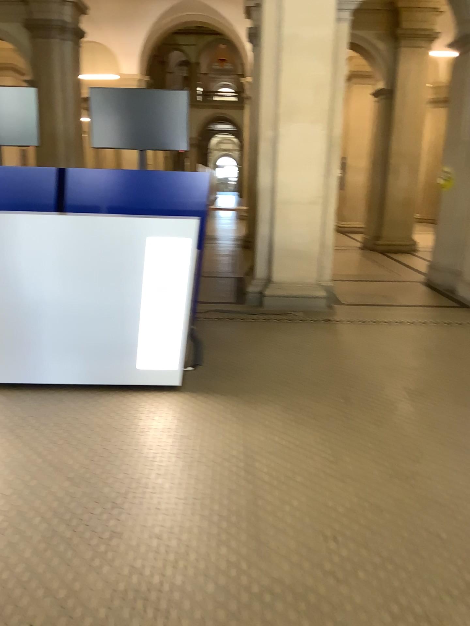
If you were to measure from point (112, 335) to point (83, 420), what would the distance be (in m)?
0.61

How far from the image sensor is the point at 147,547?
2037 millimetres

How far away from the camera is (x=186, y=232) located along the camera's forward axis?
3.28 m

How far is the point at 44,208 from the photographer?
15.3 feet

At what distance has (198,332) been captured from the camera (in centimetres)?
483

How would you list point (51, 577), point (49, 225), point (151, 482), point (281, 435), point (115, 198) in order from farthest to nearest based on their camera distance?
point (115, 198), point (49, 225), point (281, 435), point (151, 482), point (51, 577)

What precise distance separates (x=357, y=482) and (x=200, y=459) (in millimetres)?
786

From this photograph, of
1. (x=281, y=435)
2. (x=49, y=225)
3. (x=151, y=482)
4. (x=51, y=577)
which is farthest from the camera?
(x=49, y=225)

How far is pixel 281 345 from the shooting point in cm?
453

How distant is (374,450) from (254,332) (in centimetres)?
219

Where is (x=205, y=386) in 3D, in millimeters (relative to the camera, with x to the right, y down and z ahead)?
(-212, 524, 3635)

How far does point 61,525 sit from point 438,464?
186 cm

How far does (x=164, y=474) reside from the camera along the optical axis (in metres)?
2.54

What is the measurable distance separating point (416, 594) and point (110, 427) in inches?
71.3

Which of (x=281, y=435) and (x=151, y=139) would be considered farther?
(x=151, y=139)

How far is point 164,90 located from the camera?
493 cm

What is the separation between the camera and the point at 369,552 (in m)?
2.04

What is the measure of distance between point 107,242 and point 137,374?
35.6 inches

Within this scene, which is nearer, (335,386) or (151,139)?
(335,386)

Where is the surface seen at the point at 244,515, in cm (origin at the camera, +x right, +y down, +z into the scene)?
(4, 88, 224)

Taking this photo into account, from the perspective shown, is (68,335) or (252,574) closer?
(252,574)

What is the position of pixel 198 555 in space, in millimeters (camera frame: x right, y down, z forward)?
(-145, 938, 2004)

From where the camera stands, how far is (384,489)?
97.1 inches
